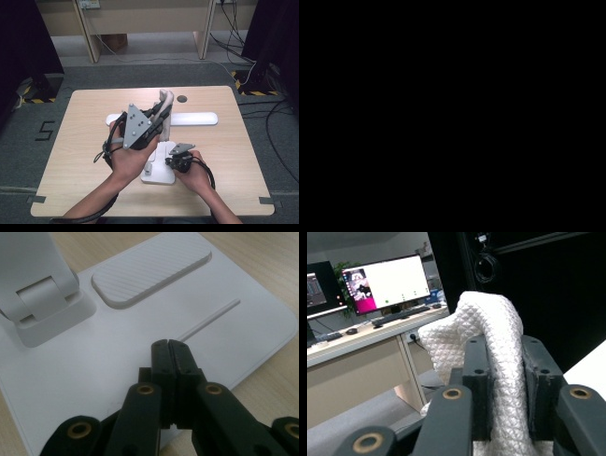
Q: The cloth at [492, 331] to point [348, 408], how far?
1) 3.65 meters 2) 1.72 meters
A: 2) 1.72 meters
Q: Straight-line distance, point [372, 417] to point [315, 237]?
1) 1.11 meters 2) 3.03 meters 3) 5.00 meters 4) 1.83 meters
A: 3) 5.00 meters
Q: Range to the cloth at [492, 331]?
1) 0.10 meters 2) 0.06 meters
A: 1) 0.10 meters
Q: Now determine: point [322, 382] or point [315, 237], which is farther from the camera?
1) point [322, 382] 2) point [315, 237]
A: 2) point [315, 237]
